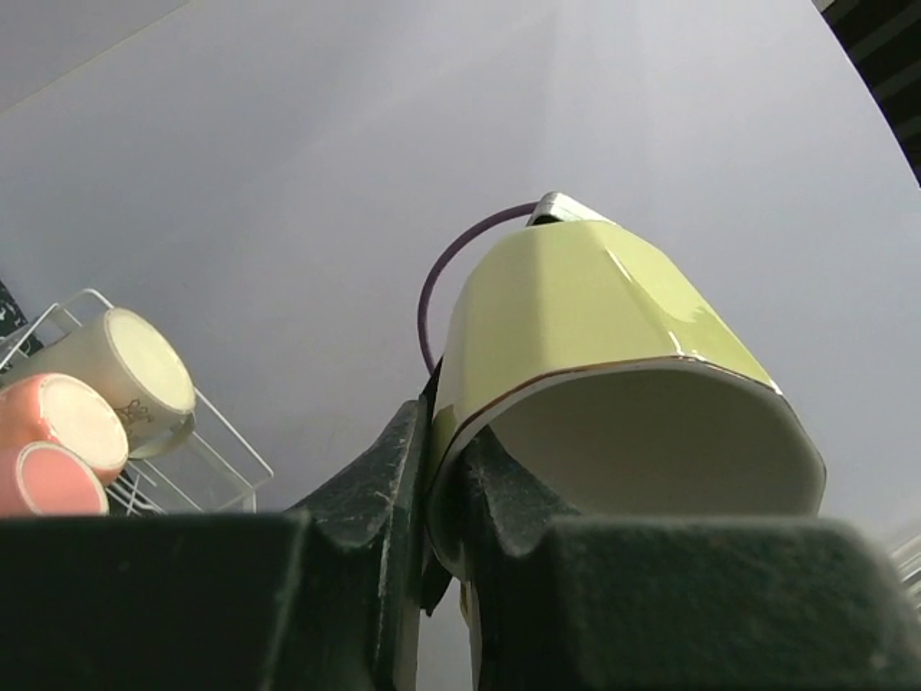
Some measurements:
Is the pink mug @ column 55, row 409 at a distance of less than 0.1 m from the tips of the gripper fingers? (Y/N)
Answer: N
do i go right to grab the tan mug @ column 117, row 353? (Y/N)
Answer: N
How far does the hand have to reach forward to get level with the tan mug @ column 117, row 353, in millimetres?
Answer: I'd say 171 mm.
